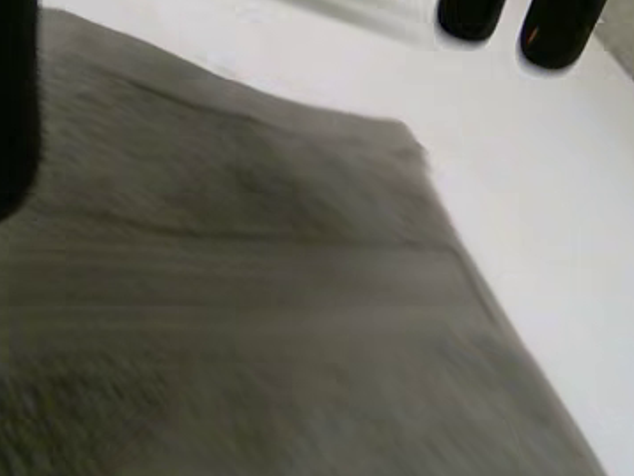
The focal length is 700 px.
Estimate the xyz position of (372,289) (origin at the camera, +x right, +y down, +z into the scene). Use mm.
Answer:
(19, 17, 249)

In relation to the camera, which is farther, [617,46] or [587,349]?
[617,46]

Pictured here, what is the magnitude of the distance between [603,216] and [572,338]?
0.426ft

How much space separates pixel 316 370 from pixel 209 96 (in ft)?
0.37

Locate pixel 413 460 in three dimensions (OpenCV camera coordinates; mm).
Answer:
(28, 65, 214)

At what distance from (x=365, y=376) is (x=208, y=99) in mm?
117

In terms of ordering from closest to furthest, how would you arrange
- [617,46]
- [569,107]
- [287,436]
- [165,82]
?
1. [287,436]
2. [165,82]
3. [569,107]
4. [617,46]

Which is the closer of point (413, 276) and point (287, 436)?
point (287, 436)

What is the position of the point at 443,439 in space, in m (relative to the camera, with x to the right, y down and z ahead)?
(0.039, 0.062, 0.227)

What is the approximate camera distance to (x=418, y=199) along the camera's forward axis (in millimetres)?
303

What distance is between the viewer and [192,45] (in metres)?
0.28

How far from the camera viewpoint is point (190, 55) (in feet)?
0.89

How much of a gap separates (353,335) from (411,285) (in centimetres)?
4.2

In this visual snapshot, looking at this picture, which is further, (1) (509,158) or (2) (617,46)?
(2) (617,46)

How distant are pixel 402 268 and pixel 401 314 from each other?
2.3 cm

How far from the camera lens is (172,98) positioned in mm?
251

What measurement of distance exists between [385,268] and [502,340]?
55 mm

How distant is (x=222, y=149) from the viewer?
0.818 feet

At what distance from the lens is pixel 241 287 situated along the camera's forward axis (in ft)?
0.71

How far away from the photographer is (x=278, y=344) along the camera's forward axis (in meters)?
0.21

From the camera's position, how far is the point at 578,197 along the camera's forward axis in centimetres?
40.5

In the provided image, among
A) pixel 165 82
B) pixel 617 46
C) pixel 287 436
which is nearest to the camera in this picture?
pixel 287 436

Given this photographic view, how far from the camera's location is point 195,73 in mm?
267
